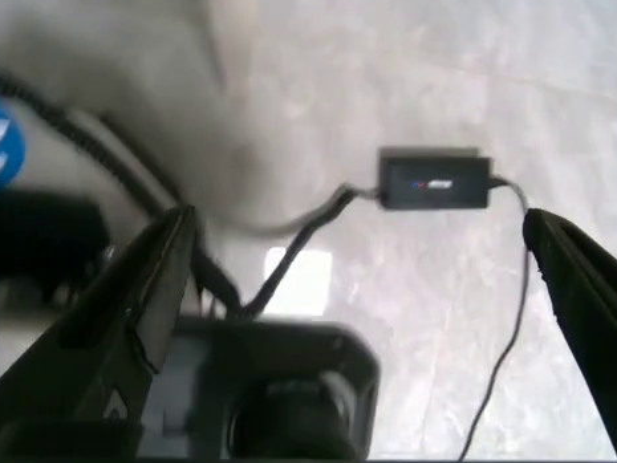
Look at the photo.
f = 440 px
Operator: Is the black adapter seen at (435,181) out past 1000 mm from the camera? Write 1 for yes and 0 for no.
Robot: 0
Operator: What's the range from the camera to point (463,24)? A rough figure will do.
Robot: Approx. 748 mm.
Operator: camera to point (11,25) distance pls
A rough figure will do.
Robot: Approx. 656 mm.
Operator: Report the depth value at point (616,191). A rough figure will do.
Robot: Approx. 835 mm.
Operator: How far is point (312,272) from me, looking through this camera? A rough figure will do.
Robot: Approx. 798 mm.
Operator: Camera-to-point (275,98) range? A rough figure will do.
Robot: Approx. 733 mm.
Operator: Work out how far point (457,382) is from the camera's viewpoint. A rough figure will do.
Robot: Approx. 870 mm.
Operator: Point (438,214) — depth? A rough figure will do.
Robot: Approx. 801 mm.
